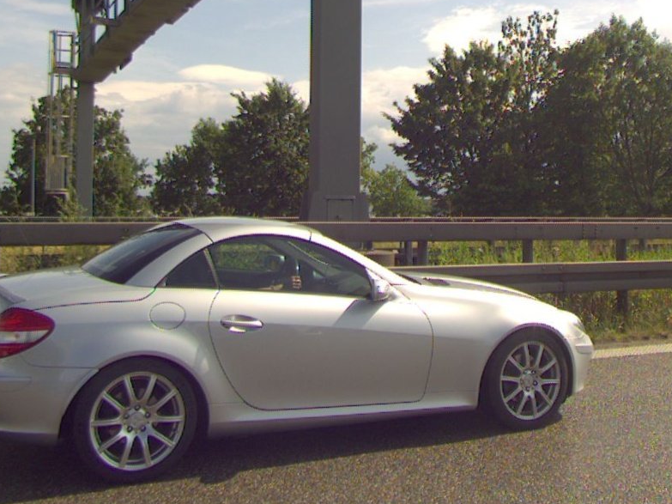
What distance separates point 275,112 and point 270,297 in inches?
1520

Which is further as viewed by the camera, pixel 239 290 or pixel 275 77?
pixel 275 77

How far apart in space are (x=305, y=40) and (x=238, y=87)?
114 ft

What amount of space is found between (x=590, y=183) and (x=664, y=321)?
31.8 metres

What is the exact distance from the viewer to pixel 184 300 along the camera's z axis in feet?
14.6

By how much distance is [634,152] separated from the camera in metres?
46.6

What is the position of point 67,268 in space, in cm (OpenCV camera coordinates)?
(-137, 8, 440)

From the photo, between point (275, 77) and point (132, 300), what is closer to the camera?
point (132, 300)

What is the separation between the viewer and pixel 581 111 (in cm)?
3788

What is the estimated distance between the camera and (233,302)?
4.64 m

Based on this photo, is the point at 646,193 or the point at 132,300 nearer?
the point at 132,300

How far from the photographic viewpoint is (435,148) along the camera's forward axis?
41.1 metres

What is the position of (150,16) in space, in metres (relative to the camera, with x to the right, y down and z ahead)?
(-4.15, -5.09, 18.84)

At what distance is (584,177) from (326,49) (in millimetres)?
31952

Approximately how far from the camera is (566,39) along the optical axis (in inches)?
1472

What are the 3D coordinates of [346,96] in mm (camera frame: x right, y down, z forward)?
(123, -1626, 9092)

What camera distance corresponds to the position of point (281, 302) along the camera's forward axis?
470cm

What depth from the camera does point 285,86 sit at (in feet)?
136

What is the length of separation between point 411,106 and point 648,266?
28.5 m

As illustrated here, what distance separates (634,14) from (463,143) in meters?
10.5

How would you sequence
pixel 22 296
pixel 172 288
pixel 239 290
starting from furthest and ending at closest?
pixel 172 288, pixel 239 290, pixel 22 296

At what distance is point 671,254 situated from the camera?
9.47 m

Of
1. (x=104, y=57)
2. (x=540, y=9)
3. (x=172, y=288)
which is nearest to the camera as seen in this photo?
(x=172, y=288)
